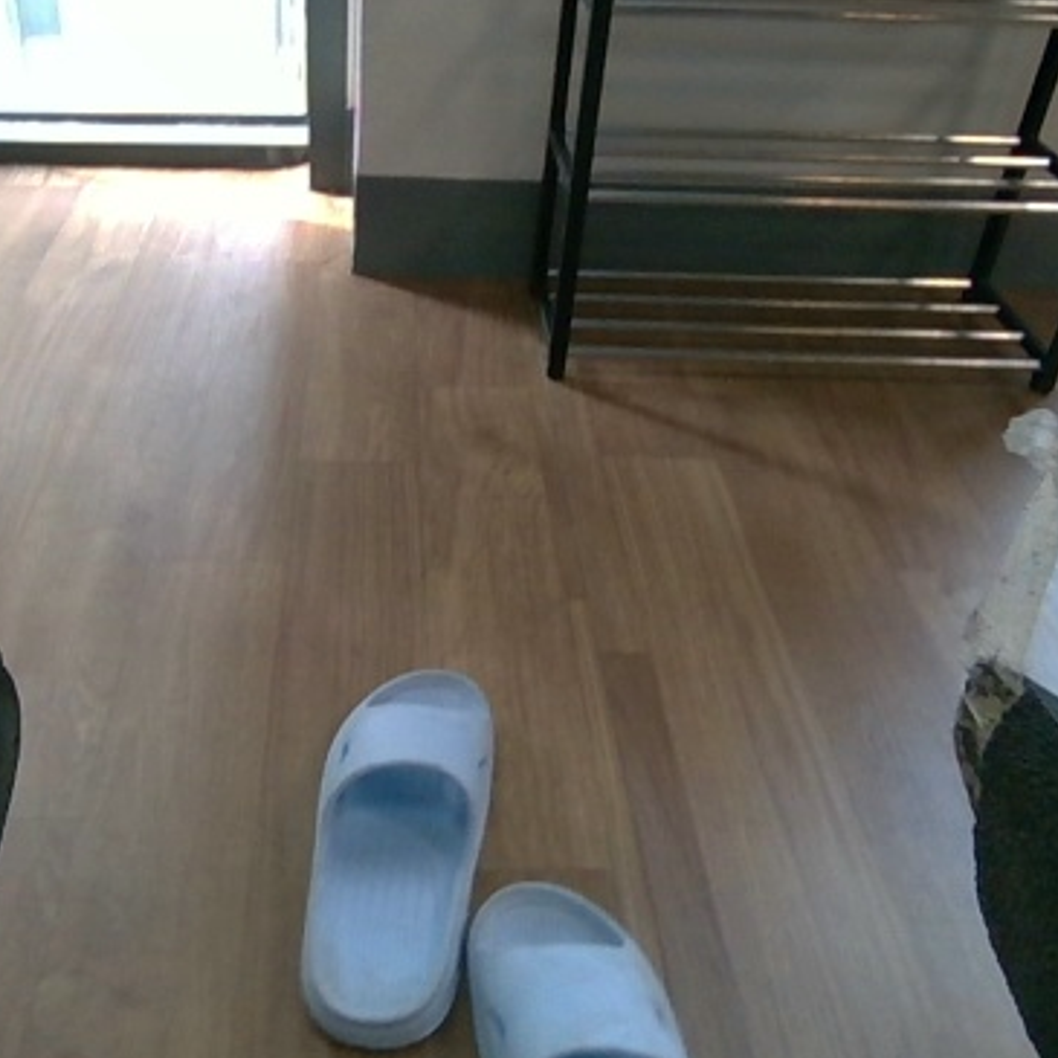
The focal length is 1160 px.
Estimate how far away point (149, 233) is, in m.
1.391
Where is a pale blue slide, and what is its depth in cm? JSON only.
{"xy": [404, 807], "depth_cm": 66.4}
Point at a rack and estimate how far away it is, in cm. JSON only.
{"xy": [943, 320], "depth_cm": 120.4}
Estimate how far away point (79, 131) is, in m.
1.627
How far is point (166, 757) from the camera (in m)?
0.729
